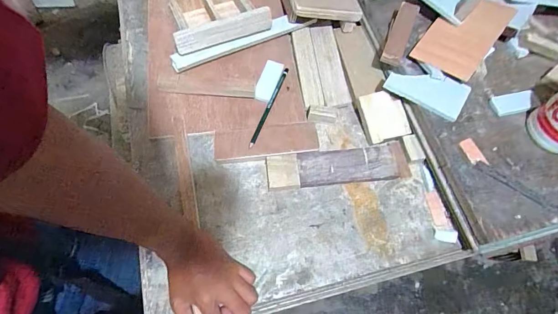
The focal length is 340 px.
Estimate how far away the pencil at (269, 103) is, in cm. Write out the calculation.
Edge pixels: (286, 67), (249, 148)
Physical size across the line of sight ≈ 14.3 cm
Size in pixels = √((286 - 249)² + (148 - 67)²) = 89 px
Distance = focal length × physical size / size in pixels = 340 × 14.3 / 89 = 54.6 cm
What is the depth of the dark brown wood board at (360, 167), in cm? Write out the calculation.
Edge pixels: (298, 172), (404, 159)
Physical size across the line of sight ≈ 16.2 cm
Size in pixels = √((404 - 298)² + (172 - 159)²) = 107 px
Distance = focal length × physical size / size in pixels = 340 × 16.2 / 107 = 51.5 cm
